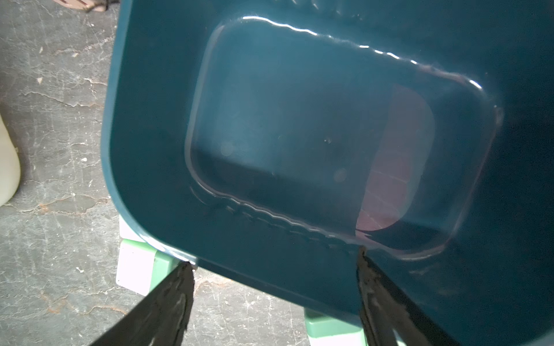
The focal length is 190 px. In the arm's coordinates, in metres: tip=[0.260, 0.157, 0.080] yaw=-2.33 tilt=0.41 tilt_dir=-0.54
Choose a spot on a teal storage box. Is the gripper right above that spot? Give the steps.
Teal storage box: at (299, 119)
Where the gripper would land: (281, 235)
Error right in the image ≈ 0.013 m
Error up in the image ≈ 0.083 m
Image right, in the arm's axes = (cos(yaw), sin(yaw)) = (cos(-2.33), sin(-2.33)) = (-0.688, -0.725)
Image up, in the arm's axes = (-sin(yaw), cos(yaw)) = (0.725, -0.688)
Move = error right * image right + error up * image up = 0.013 * (-0.688, -0.725) + 0.083 * (0.725, -0.688) = (0.051, -0.067) m
Target = tip + move = (0.260, 0.157) + (0.051, -0.067) = (0.311, 0.090) m
Distance to move = sqrt(0.051^2 + (-0.067)^2) = 0.084 m
Lined up (within 0.02 m)? 0.084 >= 0.02, so no
